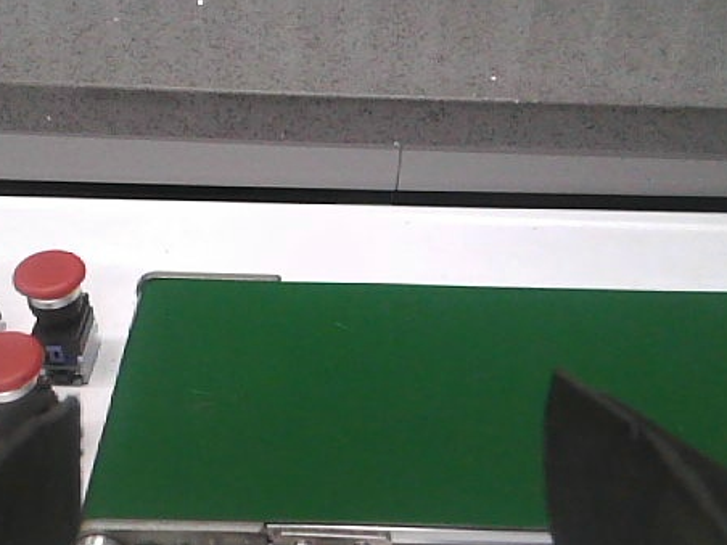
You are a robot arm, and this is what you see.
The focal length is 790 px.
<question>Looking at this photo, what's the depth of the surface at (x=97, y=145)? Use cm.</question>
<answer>Approximately 57.5cm</answer>
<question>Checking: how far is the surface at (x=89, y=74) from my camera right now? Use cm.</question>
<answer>Approximately 54.7cm</answer>
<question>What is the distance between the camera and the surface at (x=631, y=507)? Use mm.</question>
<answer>Approximately 92mm</answer>
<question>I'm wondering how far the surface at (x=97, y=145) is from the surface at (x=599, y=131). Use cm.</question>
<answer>Approximately 36.6cm</answer>
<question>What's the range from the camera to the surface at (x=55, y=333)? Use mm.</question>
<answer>Approximately 438mm</answer>
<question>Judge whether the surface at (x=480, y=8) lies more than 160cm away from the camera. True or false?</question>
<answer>False</answer>
